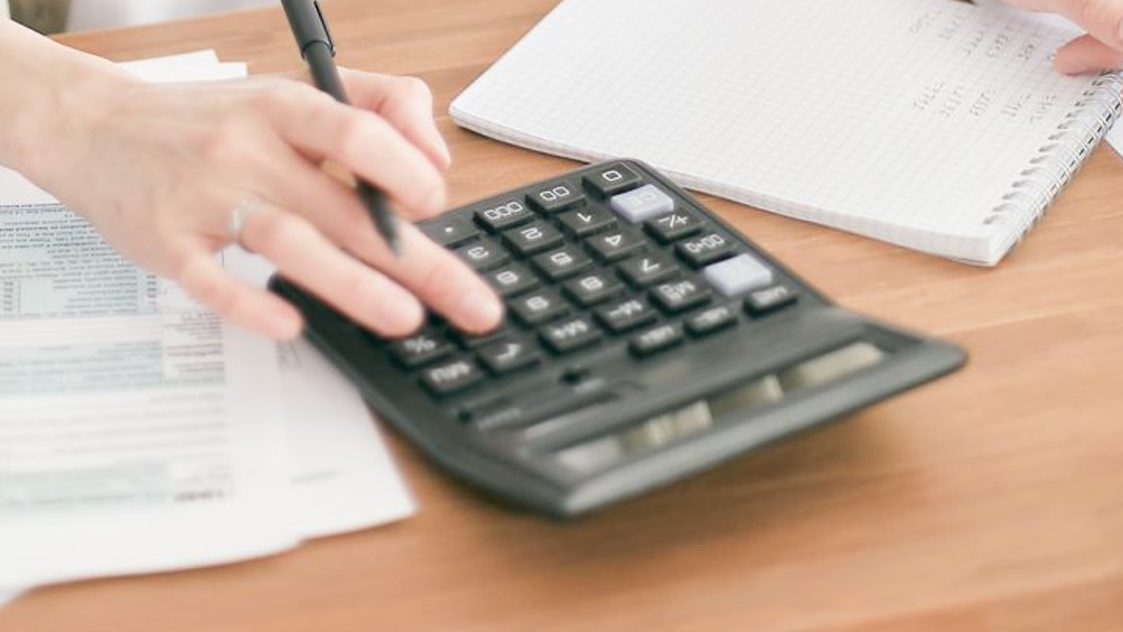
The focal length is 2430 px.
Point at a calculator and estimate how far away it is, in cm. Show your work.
Position in the image: (618, 347)
Edges: (321, 347), (957, 347)
Span in pixels = 957 − 321 = 636 px
Real span ≈ 17.4 cm
Distance = focal length × real span ÷ span in pixels = 2430 × 17.4 ÷ 636 = 66.5 cm
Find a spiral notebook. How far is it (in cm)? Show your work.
Position in the image: (804, 94)
Edges: (498, 59), (1095, 142)
Span in pixels = √((1095 − 498)² + (142 − 59)²) = 603 px
Real span ≈ 20.3 cm
Distance = focal length × real span ÷ span in pixels = 2430 × 20.3 ÷ 603 = 81.8 cm
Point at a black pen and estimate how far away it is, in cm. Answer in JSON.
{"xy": [330, 86], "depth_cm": 73.8}
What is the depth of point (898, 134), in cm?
79.2
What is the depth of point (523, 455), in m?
0.631
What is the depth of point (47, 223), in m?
0.760
